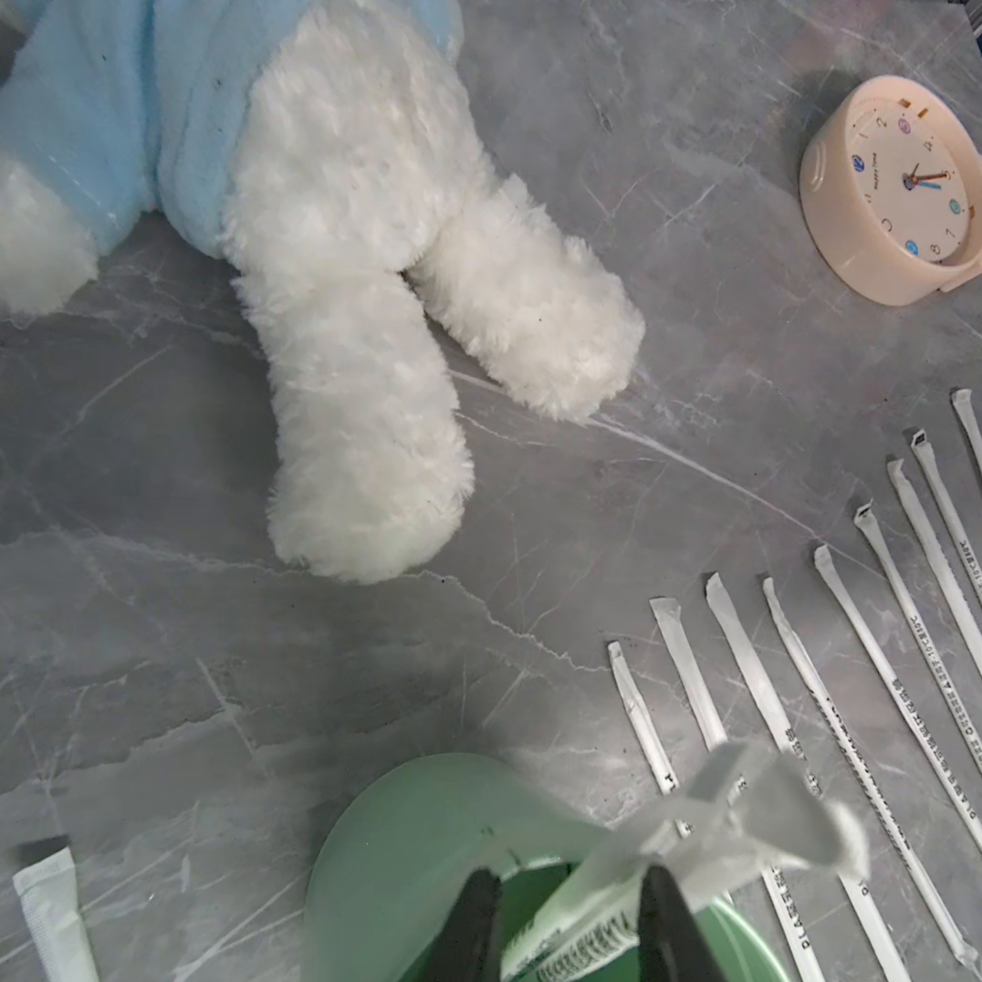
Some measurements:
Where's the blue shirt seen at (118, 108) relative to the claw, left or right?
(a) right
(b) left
b
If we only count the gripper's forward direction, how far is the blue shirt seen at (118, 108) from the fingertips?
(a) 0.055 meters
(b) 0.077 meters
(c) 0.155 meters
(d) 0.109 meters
c
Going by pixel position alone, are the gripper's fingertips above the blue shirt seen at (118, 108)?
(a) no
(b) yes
a
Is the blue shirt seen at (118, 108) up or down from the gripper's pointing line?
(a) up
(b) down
a
